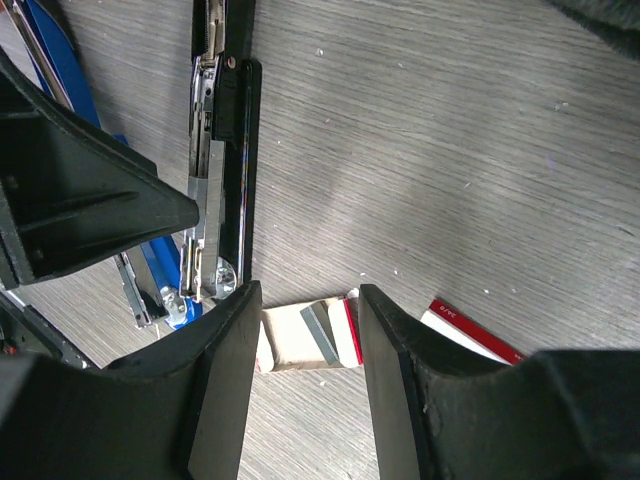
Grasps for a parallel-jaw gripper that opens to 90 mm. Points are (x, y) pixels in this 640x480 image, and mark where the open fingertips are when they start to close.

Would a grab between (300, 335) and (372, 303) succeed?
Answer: Yes

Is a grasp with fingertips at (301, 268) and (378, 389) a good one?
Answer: Yes

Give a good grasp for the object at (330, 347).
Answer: [[315, 284], [362, 373]]

